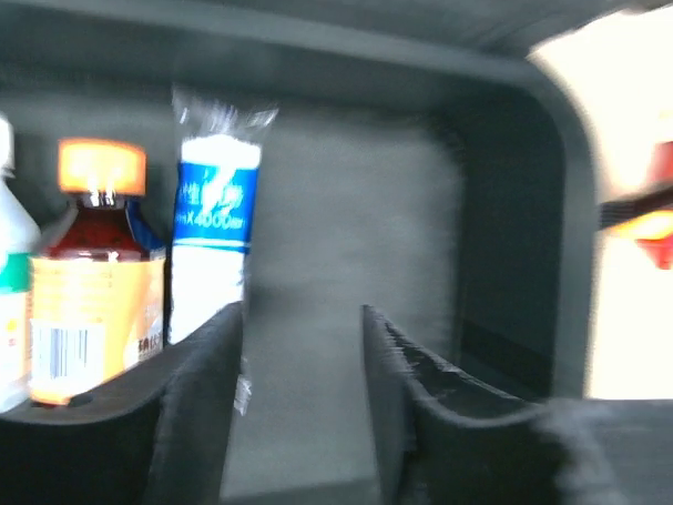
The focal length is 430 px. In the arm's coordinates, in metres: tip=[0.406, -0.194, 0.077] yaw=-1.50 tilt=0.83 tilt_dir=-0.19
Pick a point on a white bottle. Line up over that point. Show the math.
White bottle: pixel (1, 233)
Spot straight below the gripper: (275, 290)
Offset right in the picture ≈ -0.093 m
Offset up in the picture ≈ 0.027 m
Picture right, in the arm's axes = (cos(yaw), sin(yaw)) = (cos(-1.50), sin(-1.50)) = (0.071, -0.997)
Picture up, in the arm's axes = (-sin(yaw), cos(yaw)) = (0.997, 0.071)
Move = offset right × picture right + offset up × picture up = -0.093 × (0.071, -0.997) + 0.027 × (0.997, 0.071) = (0.020, 0.095) m
Goal = tip + move = (0.406, -0.194) + (0.020, 0.095) = (0.426, -0.099) m
Distance to move = √(0.020² + 0.095²) = 0.097 m
Already lined up (within 0.02 m)? 0.097 ≥ 0.02, so no
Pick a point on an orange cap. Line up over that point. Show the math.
Orange cap: pixel (92, 163)
Spot straight below the gripper: (275, 290)
Offset right in the picture ≈ -0.068 m
Offset up in the picture ≈ 0.050 m
Picture right, in the arm's axes = (cos(yaw), sin(yaw)) = (cos(-1.50), sin(-1.50)) = (0.071, -0.997)
Picture up, in the arm's axes = (-sin(yaw), cos(yaw)) = (0.997, 0.071)
Move = offset right × picture right + offset up × picture up = -0.068 × (0.071, -0.997) + 0.050 × (0.997, 0.071) = (0.045, 0.071) m
Goal = tip + move = (0.406, -0.194) + (0.045, 0.071) = (0.451, -0.123) m
Distance to move = √(0.045² + 0.071²) = 0.084 m
Already lined up (within 0.02 m)? 0.084 ≥ 0.02, so no
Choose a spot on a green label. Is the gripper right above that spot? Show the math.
Green label: pixel (13, 278)
Spot straight below the gripper: (275, 290)
Offset right in the picture ≈ -0.091 m
Offset up in the picture ≈ 0.012 m
Picture right, in the arm's axes = (cos(yaw), sin(yaw)) = (cos(-1.50), sin(-1.50)) = (0.071, -0.997)
Picture up, in the arm's axes = (-sin(yaw), cos(yaw)) = (0.997, 0.071)
Move = offset right × picture right + offset up × picture up = -0.091 × (0.071, -0.997) + 0.012 × (0.997, 0.071) = (0.006, 0.092) m
Goal = tip + move = (0.406, -0.194) + (0.006, 0.092) = (0.412, -0.102) m
Distance to move = √(0.006² + 0.092²) = 0.092 m
Lined up (within 0.02 m)? 0.092 ≥ 0.02, so no
